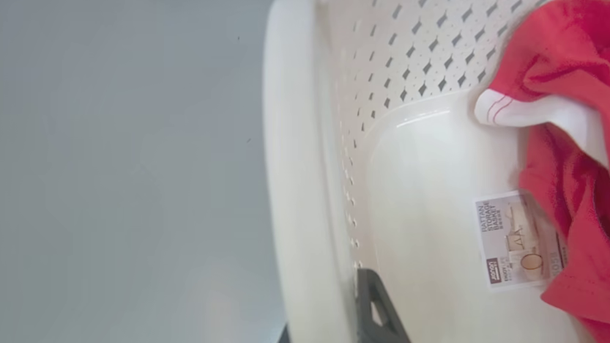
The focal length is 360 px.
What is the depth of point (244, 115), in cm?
23.3
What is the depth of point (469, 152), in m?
0.226
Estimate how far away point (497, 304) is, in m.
0.217
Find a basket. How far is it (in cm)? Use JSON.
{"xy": [385, 42], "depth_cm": 16.3}
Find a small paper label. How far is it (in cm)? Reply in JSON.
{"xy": [522, 245], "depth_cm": 21.9}
